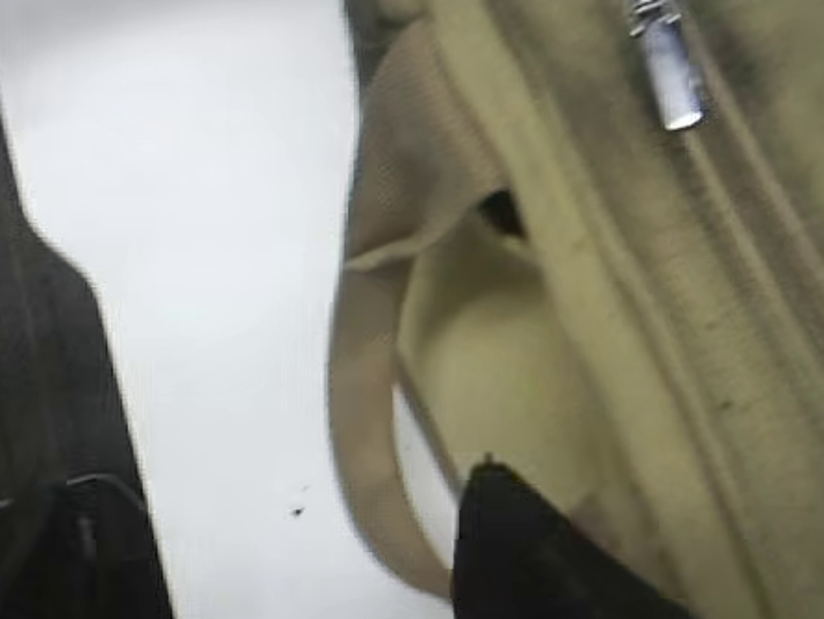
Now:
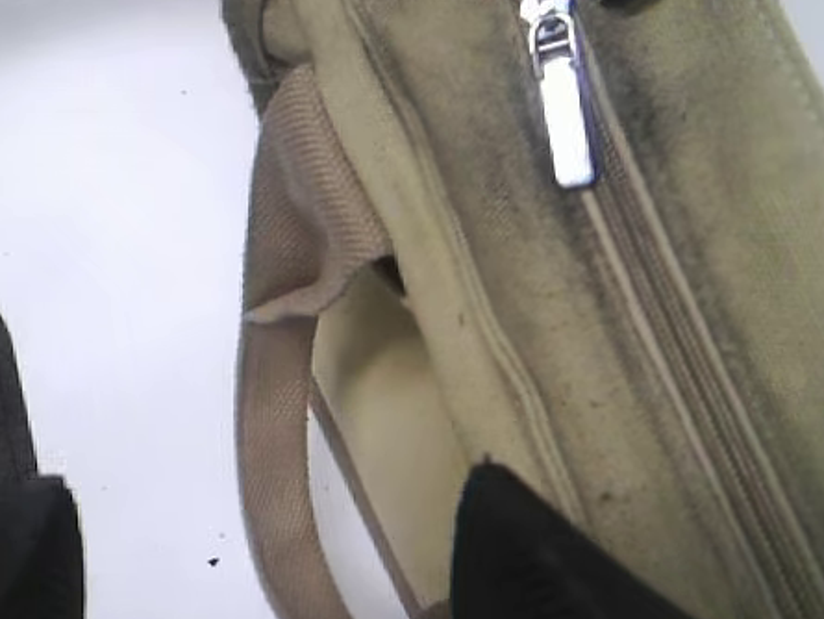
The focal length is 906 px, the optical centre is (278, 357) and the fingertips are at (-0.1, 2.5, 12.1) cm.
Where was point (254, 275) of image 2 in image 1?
[356, 225]
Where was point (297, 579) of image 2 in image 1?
[384, 520]
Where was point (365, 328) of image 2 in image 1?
[449, 287]
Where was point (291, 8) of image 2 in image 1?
out of view
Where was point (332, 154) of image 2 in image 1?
[447, 101]
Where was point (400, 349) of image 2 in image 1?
[491, 298]
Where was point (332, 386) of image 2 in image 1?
[413, 343]
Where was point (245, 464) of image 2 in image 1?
[334, 412]
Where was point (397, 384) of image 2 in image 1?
[487, 328]
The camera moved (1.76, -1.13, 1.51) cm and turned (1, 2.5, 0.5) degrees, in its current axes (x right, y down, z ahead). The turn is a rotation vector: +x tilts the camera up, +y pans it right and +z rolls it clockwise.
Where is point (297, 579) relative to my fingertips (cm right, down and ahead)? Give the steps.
Match in image 1: (384, 520)
Lens distortion: small
With the camera's turn undone = (384, 520) rotated by (-1, -2.5, -0.5) degrees = (346, 535)
Shift in x = 346 - 297 = 49 px
Pixels from centre = 346 - 278 = 68 px
Depth = (focal length · move right - pixels from centre · move ahead) / shift = (906 · 1.76 - 68 · 1.51) / 49 = (1594.56 - 102.68) / 49 = 1491.88 / 49 = 30.4 cm
Right of the camera = (x - centre x) · depth / focal length = (297 - 278) · 30.4 / 906 = 0.6 cm
Down from the camera = (y - centre y) · depth / focal length = (579 - 357) · 30.4 / 906 = 7.4 cm
Offset = (right, down, depth) - fingertips = (0.6, 7.4, 30.4) - (-0.1, 2.5, 12.1) = (0.7, 4.9, 18.3) cm
Between the fingers? no
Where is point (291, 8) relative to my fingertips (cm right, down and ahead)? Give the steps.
Match in image 1: out of view, so can't triangulate
Depth by eye ≈ 21.8 cm
Right of the camera = (x - centre x) · depth / focal length = (291 - 278) · 21.8 / 906 = 0.3 cm
Down from the camera = (y - centre y) · depth / focal length = (8 - 357) · 21.8 / 906 = -8.4 cm
Offset = (right, down, depth) - fingertips = (0.3, -8.4, 21.8) - (-0.1, 2.5, 12.1) = (0.4, -10.9, 9.7) cm
Between the fingers? no
